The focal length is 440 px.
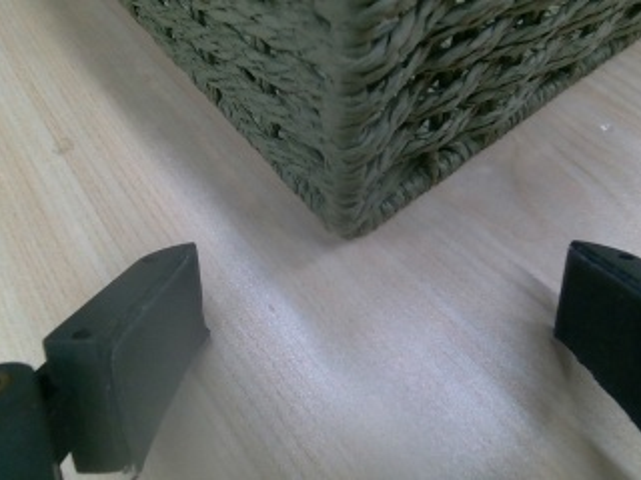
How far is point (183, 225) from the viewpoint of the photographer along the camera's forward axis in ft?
0.377

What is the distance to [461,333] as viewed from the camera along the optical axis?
97mm

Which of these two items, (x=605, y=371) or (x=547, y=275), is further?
(x=547, y=275)

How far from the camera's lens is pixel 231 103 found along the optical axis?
0.122 meters

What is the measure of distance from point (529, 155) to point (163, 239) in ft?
0.333

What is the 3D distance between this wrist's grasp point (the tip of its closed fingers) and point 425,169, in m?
0.027

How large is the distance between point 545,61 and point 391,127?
0.183 ft

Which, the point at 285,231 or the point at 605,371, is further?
the point at 285,231

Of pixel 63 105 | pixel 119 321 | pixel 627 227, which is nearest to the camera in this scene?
pixel 119 321

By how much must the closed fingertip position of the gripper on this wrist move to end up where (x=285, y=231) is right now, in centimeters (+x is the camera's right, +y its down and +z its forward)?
(-2.3, -0.9, 0.0)

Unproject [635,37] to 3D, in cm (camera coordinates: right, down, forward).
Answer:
(10.2, -6.6, 13.5)

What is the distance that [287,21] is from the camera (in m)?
0.073

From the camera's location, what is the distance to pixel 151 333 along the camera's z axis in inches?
2.68

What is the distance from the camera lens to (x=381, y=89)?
0.241ft

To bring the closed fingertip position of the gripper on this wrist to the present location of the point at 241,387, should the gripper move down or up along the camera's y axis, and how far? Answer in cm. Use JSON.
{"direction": "down", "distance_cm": 2.5}

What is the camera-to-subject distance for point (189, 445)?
0.295 feet

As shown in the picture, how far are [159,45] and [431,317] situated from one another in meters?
0.126

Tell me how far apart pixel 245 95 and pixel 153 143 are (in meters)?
0.037

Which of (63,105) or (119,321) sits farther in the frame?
(63,105)

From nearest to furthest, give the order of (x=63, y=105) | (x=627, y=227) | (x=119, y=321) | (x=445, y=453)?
(x=119, y=321)
(x=445, y=453)
(x=627, y=227)
(x=63, y=105)

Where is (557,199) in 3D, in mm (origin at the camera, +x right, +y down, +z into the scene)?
(63, -11, 111)

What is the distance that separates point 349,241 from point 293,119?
34mm

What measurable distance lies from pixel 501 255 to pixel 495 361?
26 millimetres

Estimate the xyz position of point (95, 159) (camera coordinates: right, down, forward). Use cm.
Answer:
(-6.4, -2.3, 12.8)

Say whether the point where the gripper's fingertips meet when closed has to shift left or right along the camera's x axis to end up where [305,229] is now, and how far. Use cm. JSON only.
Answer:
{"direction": "left", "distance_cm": 1.8}

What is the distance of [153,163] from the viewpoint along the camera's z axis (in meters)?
0.126

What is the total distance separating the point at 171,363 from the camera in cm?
7.7
